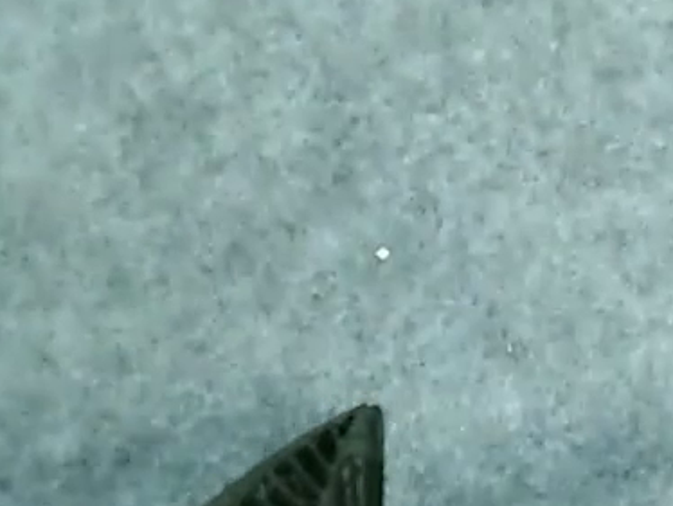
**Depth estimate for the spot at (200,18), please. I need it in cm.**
15 cm or so.

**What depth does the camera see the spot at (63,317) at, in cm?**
Somewhere near 14 cm.

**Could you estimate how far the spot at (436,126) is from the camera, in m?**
0.14 m, roughly.

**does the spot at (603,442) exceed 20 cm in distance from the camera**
no

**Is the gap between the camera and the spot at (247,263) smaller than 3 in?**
no

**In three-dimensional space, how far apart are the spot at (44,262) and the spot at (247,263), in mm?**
Estimated: 33 mm.

